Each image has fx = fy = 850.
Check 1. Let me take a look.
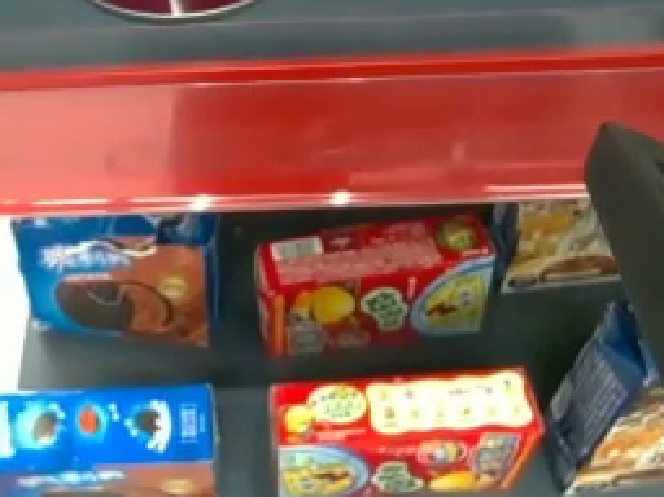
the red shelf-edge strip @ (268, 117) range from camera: 21.0 centimeters
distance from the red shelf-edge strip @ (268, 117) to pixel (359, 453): 33.4 centimeters
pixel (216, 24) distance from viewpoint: 20.5 centimeters
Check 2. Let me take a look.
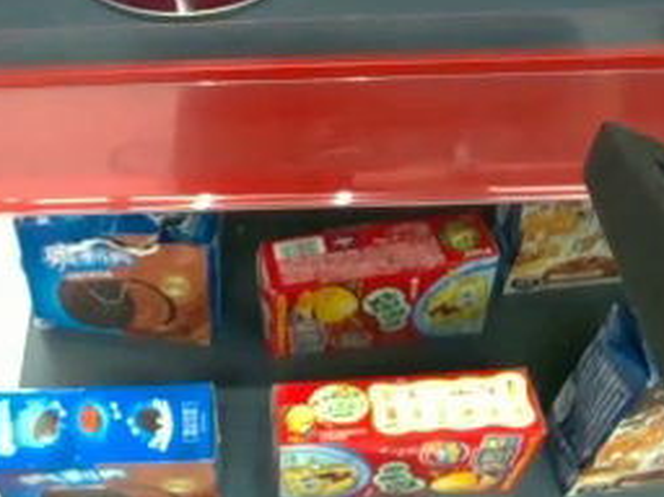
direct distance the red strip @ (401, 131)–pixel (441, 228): 36.0 centimeters
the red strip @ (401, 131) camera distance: 21.7 centimeters
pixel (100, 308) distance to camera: 58.3 centimeters
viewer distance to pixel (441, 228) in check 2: 57.2 centimeters
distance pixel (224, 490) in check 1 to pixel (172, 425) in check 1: 8.7 centimeters
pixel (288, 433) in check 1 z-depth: 49.4 centimeters
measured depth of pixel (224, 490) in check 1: 55.1 centimeters
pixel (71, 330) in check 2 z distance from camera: 60.1 centimeters
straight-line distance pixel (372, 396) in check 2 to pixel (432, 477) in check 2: 7.1 centimeters
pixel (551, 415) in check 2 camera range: 58.2 centimeters
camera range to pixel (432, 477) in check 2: 53.7 centimeters
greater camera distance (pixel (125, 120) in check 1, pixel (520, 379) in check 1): pixel (520, 379) in check 1
